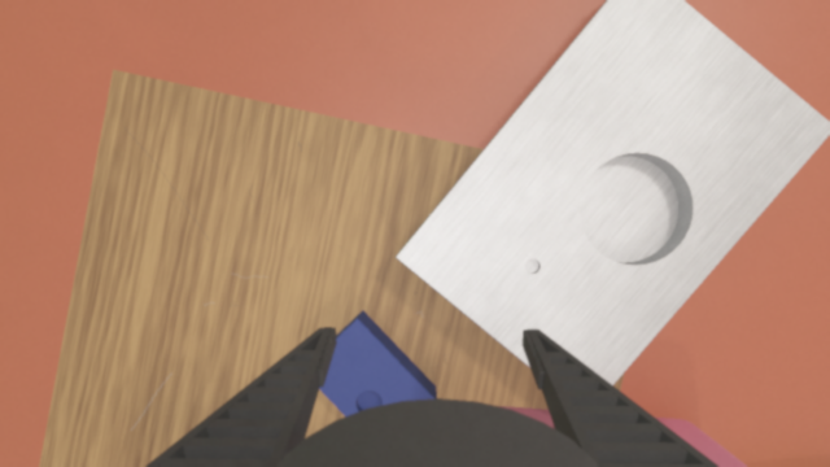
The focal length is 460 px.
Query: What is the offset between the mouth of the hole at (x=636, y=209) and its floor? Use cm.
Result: 1.3
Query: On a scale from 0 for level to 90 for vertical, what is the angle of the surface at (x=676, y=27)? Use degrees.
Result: 0
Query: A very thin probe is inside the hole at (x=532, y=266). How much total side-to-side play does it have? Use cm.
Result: 0.7
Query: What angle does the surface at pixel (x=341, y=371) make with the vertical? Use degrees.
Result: 90
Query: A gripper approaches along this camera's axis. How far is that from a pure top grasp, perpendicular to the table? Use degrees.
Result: 3
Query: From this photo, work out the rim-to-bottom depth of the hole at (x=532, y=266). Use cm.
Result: 0.4
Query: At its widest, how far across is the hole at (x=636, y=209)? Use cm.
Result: 5.4
